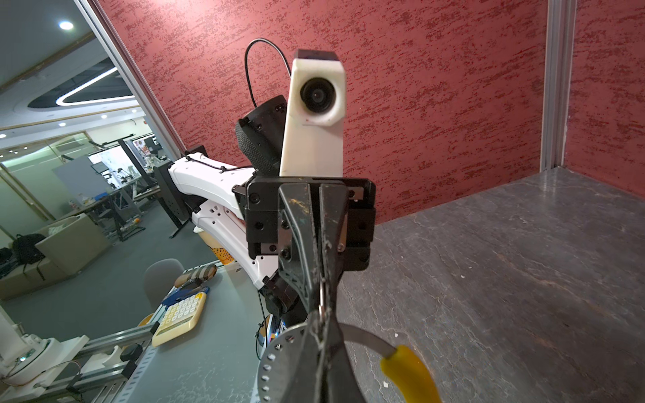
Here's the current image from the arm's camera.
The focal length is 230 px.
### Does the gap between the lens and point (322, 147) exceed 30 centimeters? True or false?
false

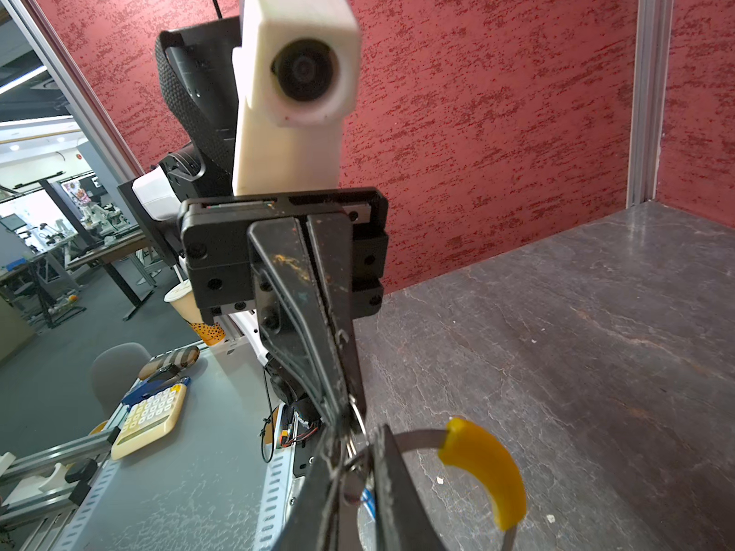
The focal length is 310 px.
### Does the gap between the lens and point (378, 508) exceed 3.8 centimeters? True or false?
true

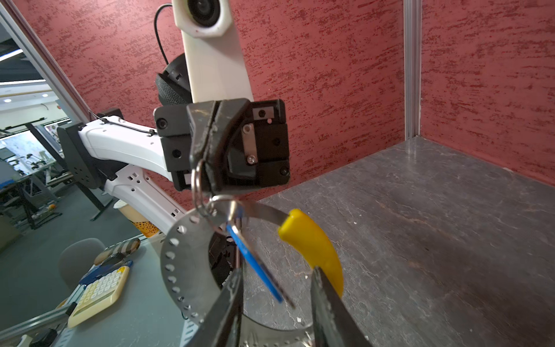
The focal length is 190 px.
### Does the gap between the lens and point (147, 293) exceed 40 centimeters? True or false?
true

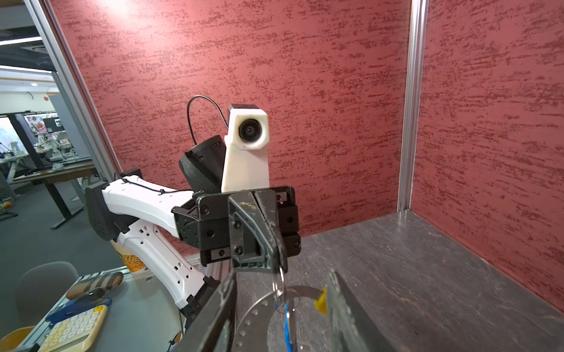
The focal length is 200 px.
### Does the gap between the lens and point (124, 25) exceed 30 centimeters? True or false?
true

